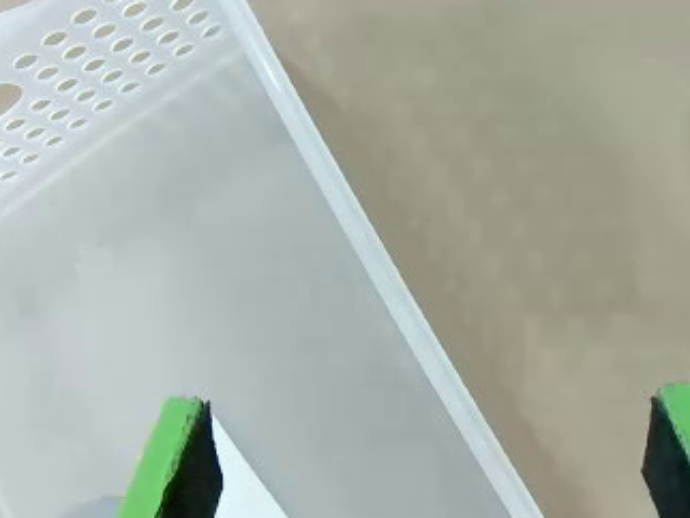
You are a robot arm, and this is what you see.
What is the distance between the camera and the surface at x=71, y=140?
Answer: 27.2 centimetres.
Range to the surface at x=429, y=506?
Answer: 24.8 centimetres.
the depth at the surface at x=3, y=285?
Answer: 28.4 centimetres.
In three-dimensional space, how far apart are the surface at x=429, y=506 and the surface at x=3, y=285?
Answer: 17.9 centimetres.
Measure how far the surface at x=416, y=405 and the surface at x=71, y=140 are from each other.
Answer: 15.5 centimetres.
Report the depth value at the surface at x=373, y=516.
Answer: 25.2 centimetres.
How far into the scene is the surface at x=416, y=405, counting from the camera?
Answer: 25.0 centimetres.
